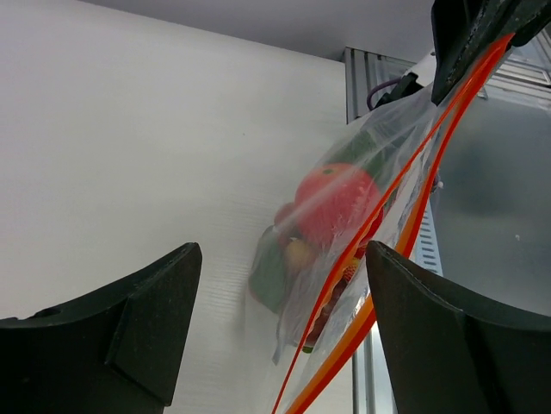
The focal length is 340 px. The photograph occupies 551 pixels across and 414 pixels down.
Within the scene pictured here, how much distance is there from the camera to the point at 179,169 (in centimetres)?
46.5

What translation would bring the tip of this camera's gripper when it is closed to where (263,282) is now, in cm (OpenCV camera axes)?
(-2.1, 6.9, 24.7)

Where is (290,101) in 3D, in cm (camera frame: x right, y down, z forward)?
(1.9, -18.4, 58.4)

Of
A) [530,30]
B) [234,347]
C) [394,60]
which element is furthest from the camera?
[394,60]

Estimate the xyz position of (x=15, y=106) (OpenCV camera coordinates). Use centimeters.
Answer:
(-37.2, -14.2, 46.7)

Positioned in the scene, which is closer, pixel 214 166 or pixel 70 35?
pixel 214 166

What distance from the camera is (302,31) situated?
0.668 meters

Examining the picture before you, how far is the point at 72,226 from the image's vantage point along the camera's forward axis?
0.394 m

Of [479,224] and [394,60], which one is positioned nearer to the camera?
[479,224]

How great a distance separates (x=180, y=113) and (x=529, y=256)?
576mm

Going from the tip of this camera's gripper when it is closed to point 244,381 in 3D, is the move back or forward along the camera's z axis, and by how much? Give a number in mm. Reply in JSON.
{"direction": "forward", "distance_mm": 195}

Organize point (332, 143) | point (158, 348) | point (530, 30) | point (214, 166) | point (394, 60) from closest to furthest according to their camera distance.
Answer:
point (158, 348)
point (530, 30)
point (214, 166)
point (332, 143)
point (394, 60)

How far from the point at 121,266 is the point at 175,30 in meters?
0.468

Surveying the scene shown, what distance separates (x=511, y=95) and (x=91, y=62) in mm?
840

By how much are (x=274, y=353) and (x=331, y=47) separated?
604mm

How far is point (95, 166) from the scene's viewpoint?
0.441 meters

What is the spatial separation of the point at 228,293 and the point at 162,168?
0.197 meters

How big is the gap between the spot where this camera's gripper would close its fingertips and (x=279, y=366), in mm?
257

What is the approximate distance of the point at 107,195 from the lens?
0.423m

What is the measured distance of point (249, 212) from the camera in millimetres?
451

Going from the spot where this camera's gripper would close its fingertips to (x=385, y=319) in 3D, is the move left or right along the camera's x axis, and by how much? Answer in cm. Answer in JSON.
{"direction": "right", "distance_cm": 3.7}

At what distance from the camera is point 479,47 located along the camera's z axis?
15.5cm

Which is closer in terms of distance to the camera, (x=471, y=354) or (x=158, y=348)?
(x=471, y=354)

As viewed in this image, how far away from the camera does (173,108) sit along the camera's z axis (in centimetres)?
52.2

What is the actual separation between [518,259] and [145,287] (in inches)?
22.26

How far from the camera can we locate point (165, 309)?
10.7 cm

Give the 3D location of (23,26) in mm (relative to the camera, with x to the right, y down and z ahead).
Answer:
(-425, -300, 553)
